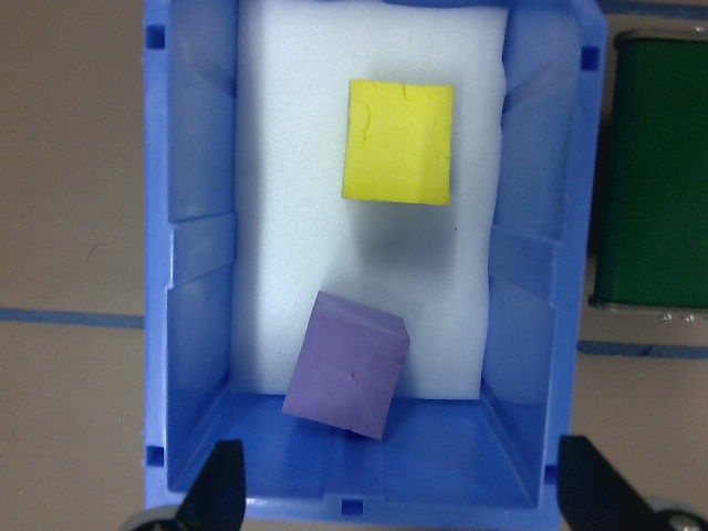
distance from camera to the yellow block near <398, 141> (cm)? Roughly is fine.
Somewhere near 27 cm.
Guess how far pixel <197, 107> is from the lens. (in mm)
Roughly 263 mm.
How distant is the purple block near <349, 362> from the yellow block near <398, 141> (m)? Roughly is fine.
About 0.12 m, straight-line.
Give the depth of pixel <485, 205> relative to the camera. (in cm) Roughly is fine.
Roughly 33 cm from the viewpoint.
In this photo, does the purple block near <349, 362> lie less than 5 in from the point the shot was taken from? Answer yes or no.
No.
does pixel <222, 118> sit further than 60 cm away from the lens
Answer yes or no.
No.
